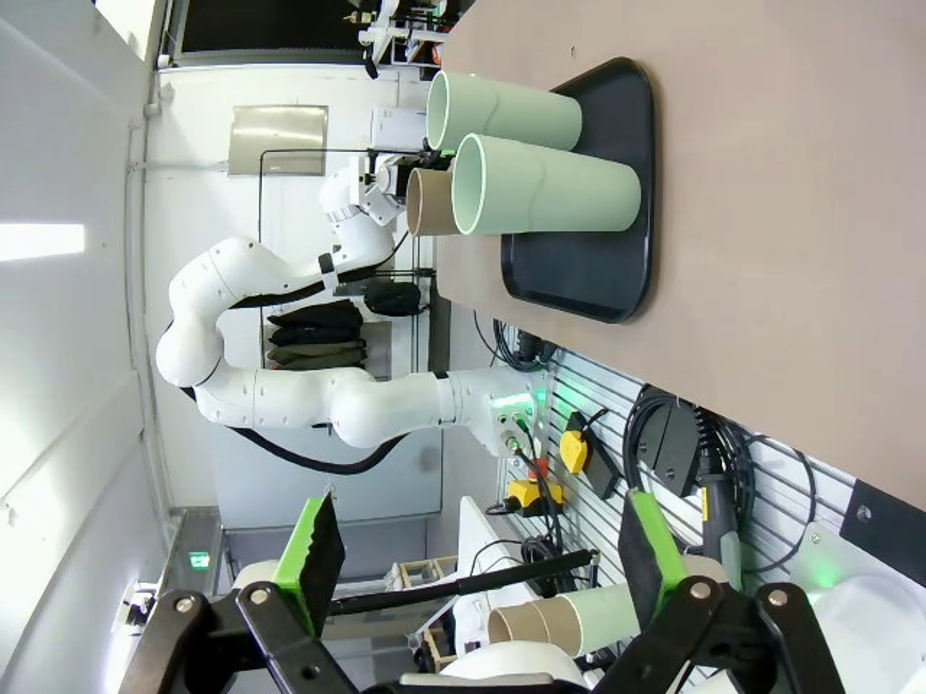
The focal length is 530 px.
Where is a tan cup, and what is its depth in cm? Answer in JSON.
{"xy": [428, 206], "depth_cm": 59.6}
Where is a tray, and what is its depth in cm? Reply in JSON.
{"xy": [589, 273], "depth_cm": 55.0}
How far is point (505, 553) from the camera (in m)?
1.06
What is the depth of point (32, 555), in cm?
168.6
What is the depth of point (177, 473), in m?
4.20
